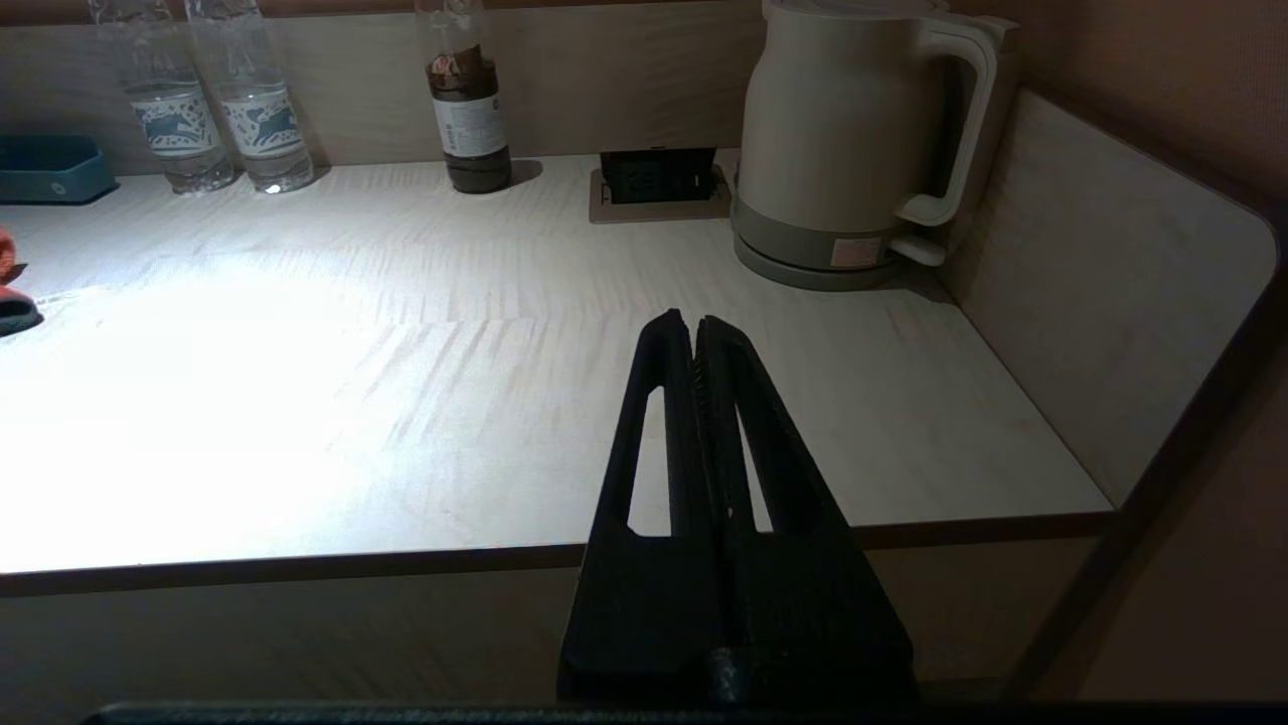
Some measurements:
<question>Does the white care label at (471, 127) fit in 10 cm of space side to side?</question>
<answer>Yes</answer>
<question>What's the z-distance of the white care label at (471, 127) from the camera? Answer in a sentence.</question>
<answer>Relative to the camera, the white care label at (471, 127) sits at a depth of 61.3 cm.</answer>
